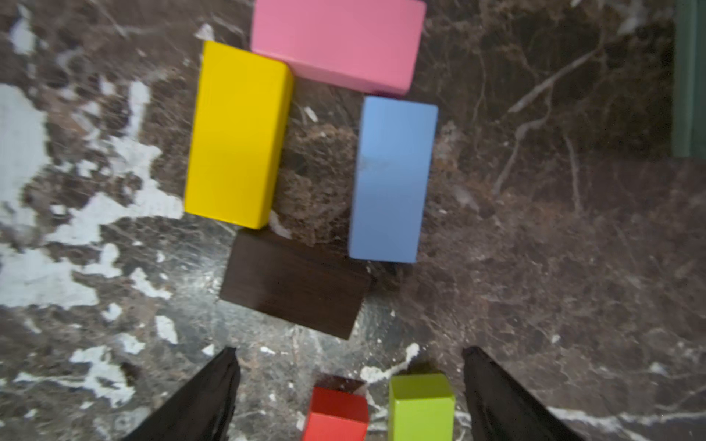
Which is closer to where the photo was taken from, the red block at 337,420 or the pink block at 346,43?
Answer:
The pink block
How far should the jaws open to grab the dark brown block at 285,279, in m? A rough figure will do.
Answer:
0.03 m
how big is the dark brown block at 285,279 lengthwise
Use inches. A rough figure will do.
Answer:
2 in
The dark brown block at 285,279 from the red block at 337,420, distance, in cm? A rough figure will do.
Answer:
7 cm
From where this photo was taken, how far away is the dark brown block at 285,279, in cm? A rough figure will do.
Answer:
10 cm
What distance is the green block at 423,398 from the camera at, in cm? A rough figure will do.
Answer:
12 cm
